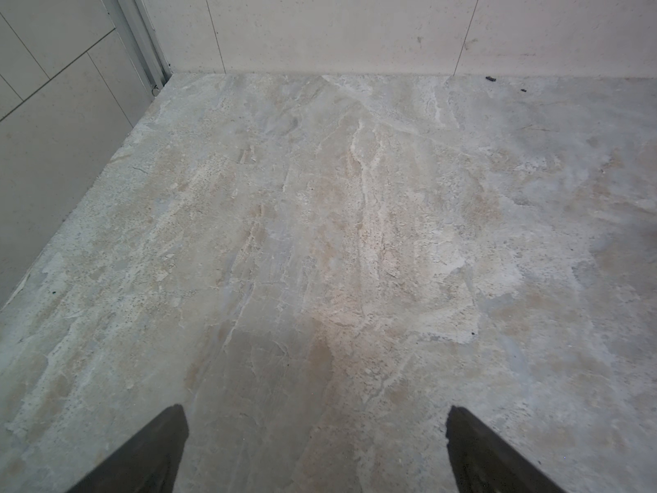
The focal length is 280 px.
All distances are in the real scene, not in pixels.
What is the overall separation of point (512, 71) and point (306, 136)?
26.9 centimetres

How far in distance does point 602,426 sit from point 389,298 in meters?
0.118

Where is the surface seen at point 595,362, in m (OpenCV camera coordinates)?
(0.148, 0.060, 0.155)

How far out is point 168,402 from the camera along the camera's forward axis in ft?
0.481

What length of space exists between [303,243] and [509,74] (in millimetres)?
332

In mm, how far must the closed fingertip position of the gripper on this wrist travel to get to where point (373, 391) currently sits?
66

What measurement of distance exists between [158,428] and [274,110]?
29.3cm

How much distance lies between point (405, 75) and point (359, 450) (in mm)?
352

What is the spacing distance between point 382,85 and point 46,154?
347 mm

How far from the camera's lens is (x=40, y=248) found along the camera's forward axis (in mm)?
244

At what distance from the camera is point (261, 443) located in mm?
136

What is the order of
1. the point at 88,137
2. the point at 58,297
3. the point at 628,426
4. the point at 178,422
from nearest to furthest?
the point at 178,422, the point at 628,426, the point at 58,297, the point at 88,137

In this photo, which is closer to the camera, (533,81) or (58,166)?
(58,166)

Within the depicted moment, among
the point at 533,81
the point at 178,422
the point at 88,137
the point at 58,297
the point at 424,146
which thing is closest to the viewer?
the point at 178,422

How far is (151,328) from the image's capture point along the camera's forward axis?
16.9cm

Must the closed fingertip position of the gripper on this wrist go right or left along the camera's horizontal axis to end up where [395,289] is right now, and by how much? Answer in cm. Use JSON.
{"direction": "right", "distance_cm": 4.7}

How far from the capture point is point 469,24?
0.314 metres

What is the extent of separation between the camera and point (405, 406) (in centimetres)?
14.5

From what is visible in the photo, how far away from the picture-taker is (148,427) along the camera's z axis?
0.074 metres

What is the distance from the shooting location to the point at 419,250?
0.647ft

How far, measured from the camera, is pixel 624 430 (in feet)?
0.454

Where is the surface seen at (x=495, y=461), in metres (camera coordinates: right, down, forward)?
(0.042, 0.051, 0.070)

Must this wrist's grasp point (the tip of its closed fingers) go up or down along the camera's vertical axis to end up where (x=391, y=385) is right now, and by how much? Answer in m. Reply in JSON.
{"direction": "down", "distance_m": 0.019}

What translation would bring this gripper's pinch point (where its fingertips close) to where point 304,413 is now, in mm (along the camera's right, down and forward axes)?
(-9, 29, 50)

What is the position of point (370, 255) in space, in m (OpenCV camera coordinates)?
(0.030, 0.006, 0.196)

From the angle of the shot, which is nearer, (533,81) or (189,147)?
(189,147)

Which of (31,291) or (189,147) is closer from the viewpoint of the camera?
(31,291)
